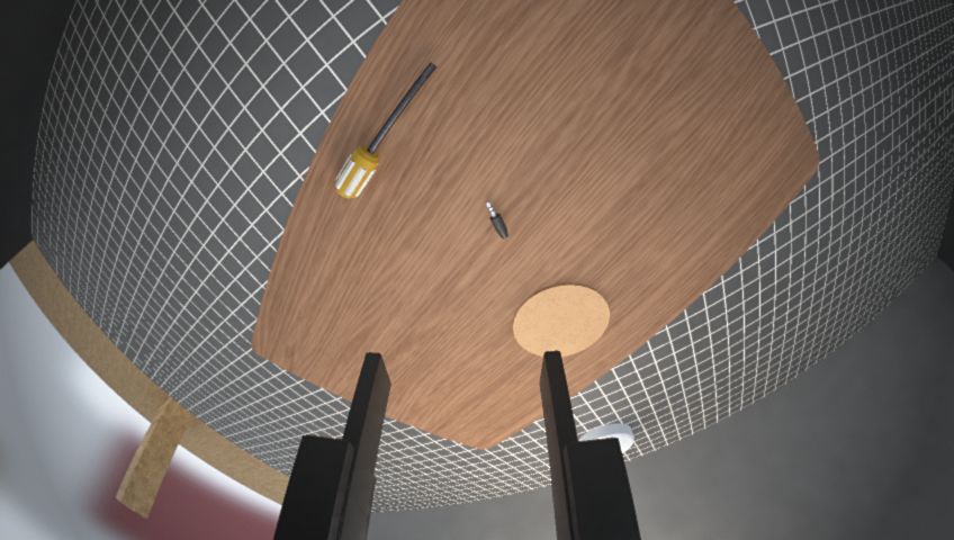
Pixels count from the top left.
1. How much more must the gripper move forward for its fingers to be level with the coaster seen at (560, 318), in millimetres? Use a full sentence.
The coaster seen at (560, 318) lies ahead of the gripper tips, along the gripper axis, by 157 mm.
2. Does the direction the gripper faces take it within 50 mm of the plug seen at (497, 222)?
Yes.
3. lateral offset of the screwdriver seen at (368, 155) from the gripper fingers, in millimetres? Use a full sentence.
To be in line with the screwdriver seen at (368, 155), the fingertips should slide 73 mm left.
4. How far ahead of your fingertips is pixel (694, 28), counting only the way the gripper faces, in millimetres? Use a full sentence.
The along-axis distance from the fingertips to pixel (694, 28) works out to 165 mm.
5. Please estimate how far the screwdriver seen at (368, 155) lies ahead of the gripper tips along its pointing axis. Give it in millimetres. Use a full sentence.
The forward offset of the screwdriver seen at (368, 155) from the gripper's fingertips along the gripper's axis is 145 mm.
6. How far in front of the end effector tip, along its axis, is the plug seen at (497, 222), in millimetres? Use a full sentence.
The approach-axis offset between the TCP and the plug seen at (497, 222) is 154 mm.
7. The gripper needs to line up with the coaster seen at (560, 318); what side-to-side move does that take, in millimetres? Use a full sentence.
For the fingers to line up with the coaster seen at (560, 318), the hand should shift 88 mm right.
